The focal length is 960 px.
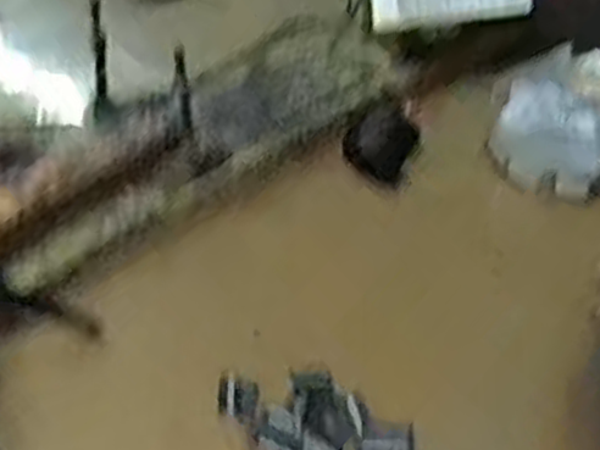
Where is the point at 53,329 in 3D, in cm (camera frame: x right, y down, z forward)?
(-12.2, 5.2, 48.6)

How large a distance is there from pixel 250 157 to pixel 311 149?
41 millimetres

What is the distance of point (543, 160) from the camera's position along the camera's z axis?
0.592 metres

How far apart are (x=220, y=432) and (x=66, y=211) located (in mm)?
155

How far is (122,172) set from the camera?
21.30 inches

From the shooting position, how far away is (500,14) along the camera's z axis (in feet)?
2.039

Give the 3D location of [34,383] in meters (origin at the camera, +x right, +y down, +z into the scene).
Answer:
(-0.125, 0.075, 0.465)

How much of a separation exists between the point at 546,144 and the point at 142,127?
248mm

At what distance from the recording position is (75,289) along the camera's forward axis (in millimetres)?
504

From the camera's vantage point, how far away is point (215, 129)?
594mm

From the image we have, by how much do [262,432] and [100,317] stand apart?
0.385ft

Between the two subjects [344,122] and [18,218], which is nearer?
[18,218]

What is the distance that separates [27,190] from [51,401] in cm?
11.7

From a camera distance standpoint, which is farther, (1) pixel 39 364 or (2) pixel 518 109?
(2) pixel 518 109

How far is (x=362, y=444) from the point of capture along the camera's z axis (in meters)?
0.434

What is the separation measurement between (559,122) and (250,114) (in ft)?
0.647

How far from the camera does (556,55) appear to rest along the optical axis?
700 millimetres

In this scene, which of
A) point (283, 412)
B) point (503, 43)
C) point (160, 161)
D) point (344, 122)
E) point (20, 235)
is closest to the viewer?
point (283, 412)

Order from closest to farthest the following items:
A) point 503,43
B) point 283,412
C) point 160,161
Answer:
point 283,412 < point 160,161 < point 503,43

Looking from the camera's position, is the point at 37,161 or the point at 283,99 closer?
the point at 37,161

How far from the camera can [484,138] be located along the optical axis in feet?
1.981

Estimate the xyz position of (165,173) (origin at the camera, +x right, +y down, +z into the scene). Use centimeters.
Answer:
(-7.6, -2.9, 55.1)

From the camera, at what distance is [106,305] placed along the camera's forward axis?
1.670 ft
